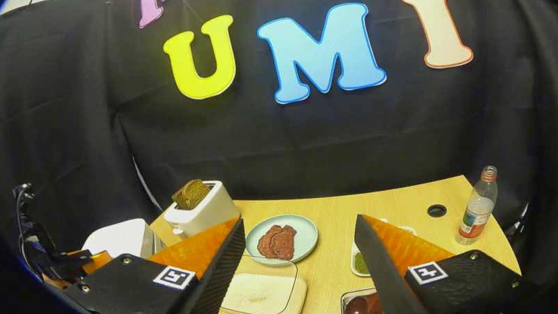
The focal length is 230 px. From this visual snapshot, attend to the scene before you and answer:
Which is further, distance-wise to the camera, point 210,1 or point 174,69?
point 174,69

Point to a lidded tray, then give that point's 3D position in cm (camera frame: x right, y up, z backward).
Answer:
(264, 294), at (-3.8, -34.5, -39.7)

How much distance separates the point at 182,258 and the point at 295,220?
553mm

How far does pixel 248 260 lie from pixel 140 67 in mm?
902

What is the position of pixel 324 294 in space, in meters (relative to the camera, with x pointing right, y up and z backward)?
(0.086, -0.334, -0.374)

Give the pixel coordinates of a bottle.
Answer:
[476,214]

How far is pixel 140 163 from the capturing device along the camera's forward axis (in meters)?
0.914

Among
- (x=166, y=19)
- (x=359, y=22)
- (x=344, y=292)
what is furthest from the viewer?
(x=166, y=19)

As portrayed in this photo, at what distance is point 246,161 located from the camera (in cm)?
79.7

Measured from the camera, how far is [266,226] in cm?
63.0

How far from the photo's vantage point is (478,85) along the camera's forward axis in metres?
0.430

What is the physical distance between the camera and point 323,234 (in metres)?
0.555

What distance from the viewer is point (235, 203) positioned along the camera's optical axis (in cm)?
82.0

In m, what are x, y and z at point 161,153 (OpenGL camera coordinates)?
(-0.524, 0.001, -0.889)

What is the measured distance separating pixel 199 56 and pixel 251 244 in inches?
28.00

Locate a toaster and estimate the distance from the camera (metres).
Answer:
(198, 209), 0.540 metres

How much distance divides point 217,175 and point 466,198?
2.844 feet

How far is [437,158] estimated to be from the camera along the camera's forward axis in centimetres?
57.8

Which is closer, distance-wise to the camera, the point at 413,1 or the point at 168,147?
the point at 413,1

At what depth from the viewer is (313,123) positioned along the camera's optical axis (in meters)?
0.661
